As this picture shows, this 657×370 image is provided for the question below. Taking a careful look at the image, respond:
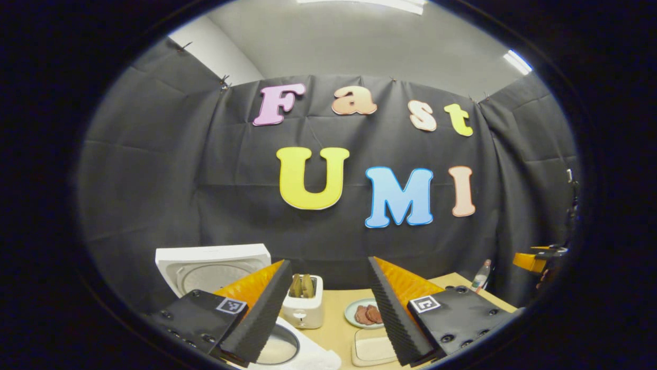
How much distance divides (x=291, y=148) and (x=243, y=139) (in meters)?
0.310

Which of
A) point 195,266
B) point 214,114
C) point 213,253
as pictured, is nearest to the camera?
point 195,266

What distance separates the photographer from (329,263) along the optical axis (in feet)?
2.442

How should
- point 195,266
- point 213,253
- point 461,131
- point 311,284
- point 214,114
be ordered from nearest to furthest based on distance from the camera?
point 195,266 → point 213,253 → point 311,284 → point 461,131 → point 214,114

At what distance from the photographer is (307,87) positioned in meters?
0.914

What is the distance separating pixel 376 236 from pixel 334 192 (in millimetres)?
315

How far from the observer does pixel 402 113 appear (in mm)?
819

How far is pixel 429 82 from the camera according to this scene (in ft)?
5.552

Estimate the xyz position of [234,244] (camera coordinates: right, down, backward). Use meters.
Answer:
(-0.500, 0.354, -0.745)

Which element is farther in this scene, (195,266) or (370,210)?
(370,210)

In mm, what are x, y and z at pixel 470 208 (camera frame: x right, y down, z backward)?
(806, 145, -693)

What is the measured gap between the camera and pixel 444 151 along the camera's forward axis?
764 millimetres

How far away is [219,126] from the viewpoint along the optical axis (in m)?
0.849

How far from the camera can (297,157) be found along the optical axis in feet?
2.722

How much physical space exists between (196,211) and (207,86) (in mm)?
944

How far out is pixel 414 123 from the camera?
80.2 centimetres

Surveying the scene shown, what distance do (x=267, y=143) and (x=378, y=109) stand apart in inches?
25.57

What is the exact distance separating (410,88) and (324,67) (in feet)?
5.327

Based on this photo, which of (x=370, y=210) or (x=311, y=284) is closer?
(x=311, y=284)

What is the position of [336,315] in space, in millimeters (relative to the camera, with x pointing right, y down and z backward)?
(34, 596, -485)

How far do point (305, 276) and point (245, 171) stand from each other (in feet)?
2.121

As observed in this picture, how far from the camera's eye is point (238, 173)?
0.808 metres
